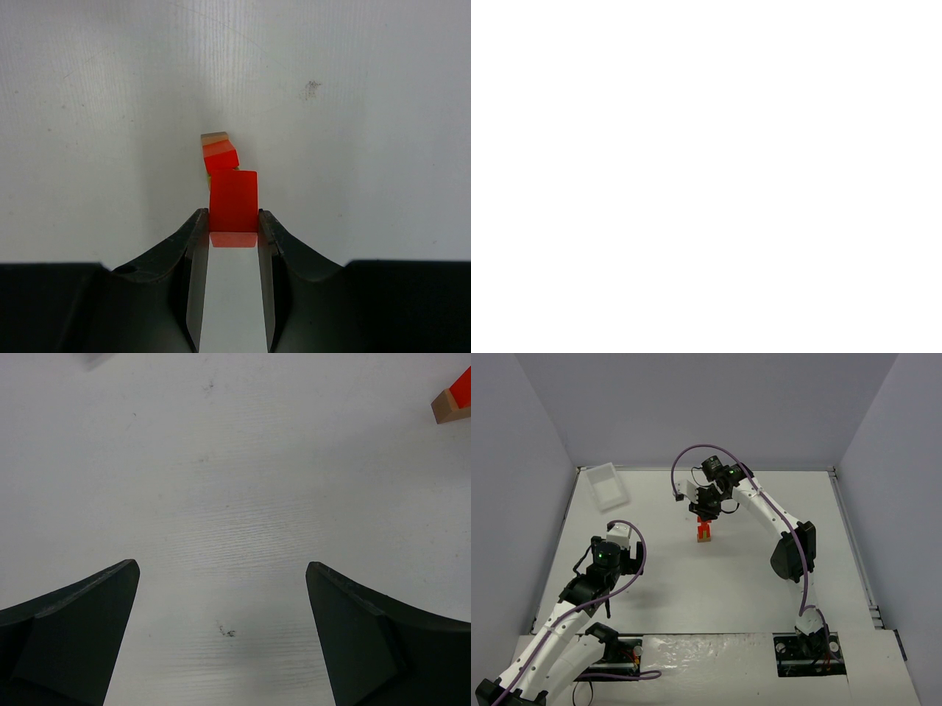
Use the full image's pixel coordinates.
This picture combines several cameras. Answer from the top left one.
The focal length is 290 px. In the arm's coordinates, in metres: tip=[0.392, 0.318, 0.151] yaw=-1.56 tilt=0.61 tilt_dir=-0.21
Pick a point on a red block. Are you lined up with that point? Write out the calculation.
Red block: pixel (233, 199)
Spot straight below the gripper: (232, 215)
Error right in the picture ≈ 0.000 m
Error up in the picture ≈ 0.008 m
Picture right, in the arm's axes = (cos(yaw), sin(yaw)) = (cos(-1.56), sin(-1.56)) = (0.011, -1.000)
Picture up, in the arm's axes = (-sin(yaw), cos(yaw)) = (1.000, 0.011)
Move = error right · picture right + error up · picture up = 0.000 · (0.011, -1.000) + 0.008 · (1.000, 0.011) = (0.008, 0.000) m
New position = tip + move = (0.392, 0.318) + (0.008, 0.000) = (0.400, 0.318) m
Distance to move = √(0.008² + 0.000²) = 0.008 m
Lined up (within 0.02 m)? 0.008 < 0.02, so yes
